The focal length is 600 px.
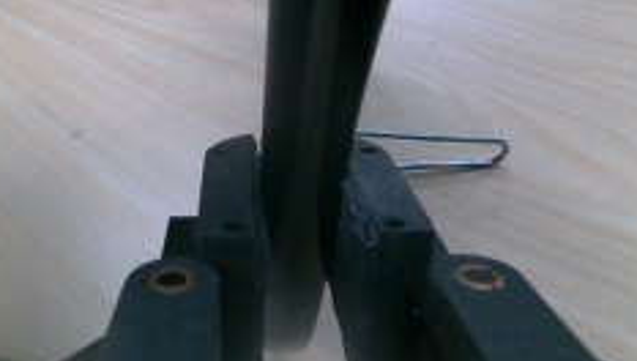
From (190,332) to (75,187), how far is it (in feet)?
0.618

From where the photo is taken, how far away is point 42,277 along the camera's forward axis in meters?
0.203

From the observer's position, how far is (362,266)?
82 millimetres

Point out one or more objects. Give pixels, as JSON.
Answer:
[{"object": "bent wire clip", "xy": [433, 151]}]

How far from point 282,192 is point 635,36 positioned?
0.230 m

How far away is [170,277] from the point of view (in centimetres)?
7.2

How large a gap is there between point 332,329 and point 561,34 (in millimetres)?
168

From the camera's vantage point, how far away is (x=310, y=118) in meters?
0.077

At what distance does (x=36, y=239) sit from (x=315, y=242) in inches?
6.35

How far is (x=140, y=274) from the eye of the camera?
7.1 centimetres

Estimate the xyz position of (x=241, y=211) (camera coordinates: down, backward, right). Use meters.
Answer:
(0.004, -0.082, -0.011)

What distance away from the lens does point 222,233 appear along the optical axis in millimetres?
76

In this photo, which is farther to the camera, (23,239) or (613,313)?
(23,239)

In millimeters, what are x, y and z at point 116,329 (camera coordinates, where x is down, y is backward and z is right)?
(16, -61, -21)

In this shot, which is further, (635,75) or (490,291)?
(635,75)

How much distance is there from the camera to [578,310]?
18.6cm

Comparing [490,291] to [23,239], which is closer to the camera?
[490,291]

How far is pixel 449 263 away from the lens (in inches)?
3.05
